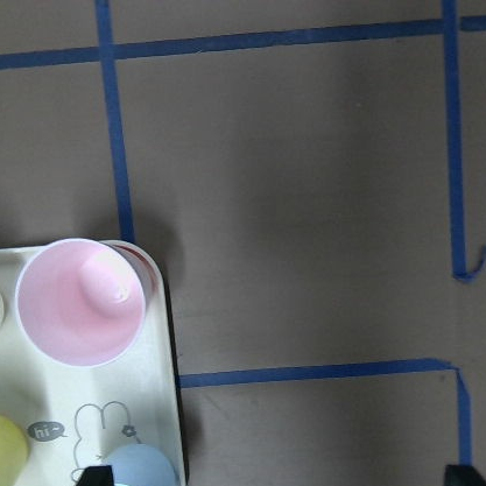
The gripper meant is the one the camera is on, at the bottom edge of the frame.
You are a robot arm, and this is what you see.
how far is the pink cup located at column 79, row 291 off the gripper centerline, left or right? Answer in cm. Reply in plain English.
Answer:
The horizontal offset in the image from the tool tip to the pink cup located at column 79, row 291 is 12.8 cm left.
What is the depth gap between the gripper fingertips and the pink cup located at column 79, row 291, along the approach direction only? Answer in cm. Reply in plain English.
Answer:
In the pointing direction, the distance still to close between the jaws and the pink cup located at column 79, row 291 is 22.3 cm.
